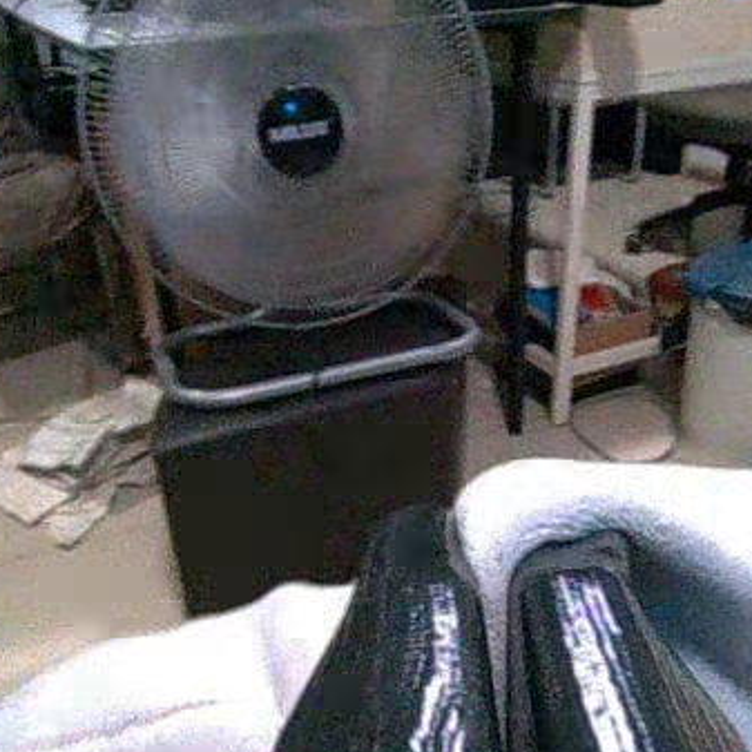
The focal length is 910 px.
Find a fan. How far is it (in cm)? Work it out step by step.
Pixel: (284, 101)
Endpoints: (88, 165), (485, 165)
Apparent size = 485 - 88 = 397 px
Physical size: about 43.4 cm
Depth = focal length * physical size / apparent size = 910 * 43.4 / 397 = 99.5 cm
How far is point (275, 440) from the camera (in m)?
1.014
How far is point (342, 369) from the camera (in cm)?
104.4
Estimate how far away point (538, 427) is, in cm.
152.3
